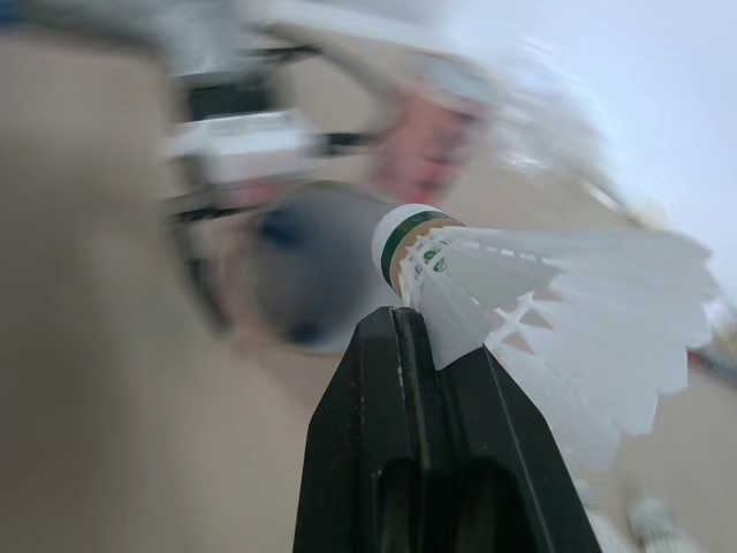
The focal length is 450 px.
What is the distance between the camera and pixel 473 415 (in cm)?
6.1

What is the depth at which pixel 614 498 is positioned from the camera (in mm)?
309

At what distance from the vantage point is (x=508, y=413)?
6.2 cm

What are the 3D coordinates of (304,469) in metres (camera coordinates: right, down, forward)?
(-0.008, 0.025, 0.059)

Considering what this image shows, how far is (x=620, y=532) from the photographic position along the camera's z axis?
0.290m

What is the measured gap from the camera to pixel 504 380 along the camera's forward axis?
66 millimetres

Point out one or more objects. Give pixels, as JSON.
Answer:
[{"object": "white shuttlecock", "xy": [542, 300]}]

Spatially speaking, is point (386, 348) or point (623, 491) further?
point (623, 491)

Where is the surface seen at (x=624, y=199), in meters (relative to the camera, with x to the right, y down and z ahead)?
(0.416, -0.125, 0.728)

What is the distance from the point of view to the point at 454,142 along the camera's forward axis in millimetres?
329

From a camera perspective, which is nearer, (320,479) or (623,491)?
(320,479)

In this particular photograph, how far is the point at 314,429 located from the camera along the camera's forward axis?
63 millimetres

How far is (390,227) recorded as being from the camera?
0.119 meters

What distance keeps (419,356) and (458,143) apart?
0.284 metres
